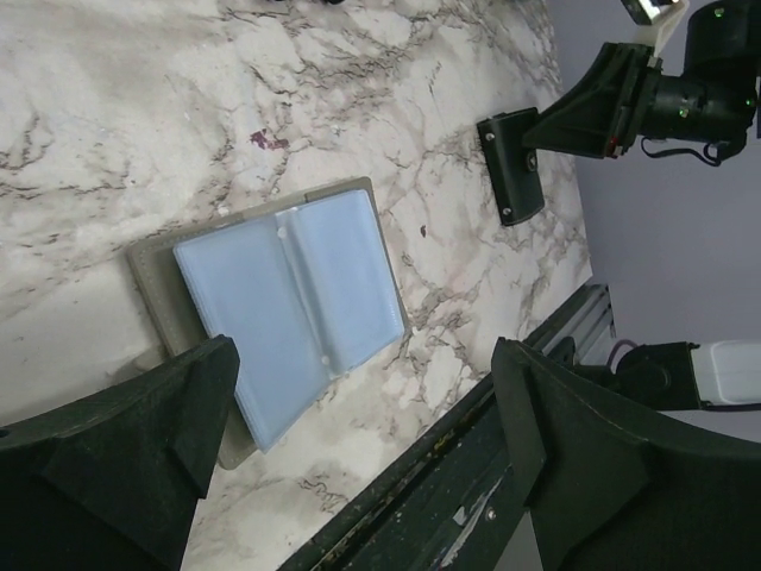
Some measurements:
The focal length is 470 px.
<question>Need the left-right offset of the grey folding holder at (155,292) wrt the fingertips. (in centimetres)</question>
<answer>8.5 centimetres left</answer>
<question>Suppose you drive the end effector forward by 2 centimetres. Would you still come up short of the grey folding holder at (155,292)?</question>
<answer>yes</answer>
